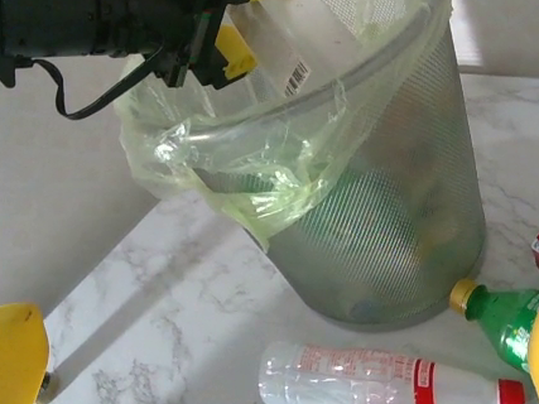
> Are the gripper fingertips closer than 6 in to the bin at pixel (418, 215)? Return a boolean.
false
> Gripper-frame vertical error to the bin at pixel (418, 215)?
5.1 in down
